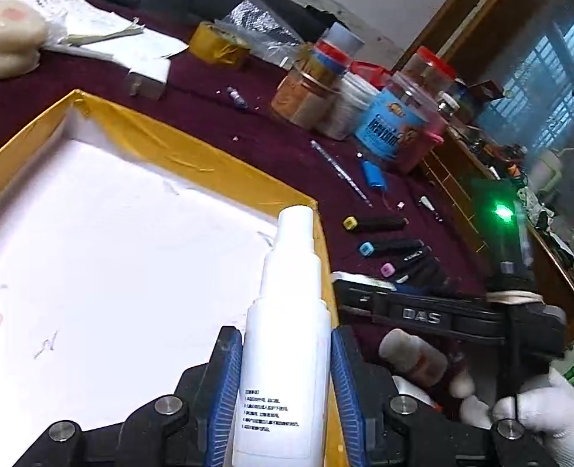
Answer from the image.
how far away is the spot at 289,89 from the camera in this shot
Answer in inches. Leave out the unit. 20
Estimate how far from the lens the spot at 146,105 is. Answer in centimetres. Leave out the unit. 35
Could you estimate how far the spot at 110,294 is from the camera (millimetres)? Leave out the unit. 186
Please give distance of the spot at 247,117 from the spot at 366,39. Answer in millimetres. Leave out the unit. 1635
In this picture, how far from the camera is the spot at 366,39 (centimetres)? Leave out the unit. 174
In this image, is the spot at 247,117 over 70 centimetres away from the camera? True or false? False.
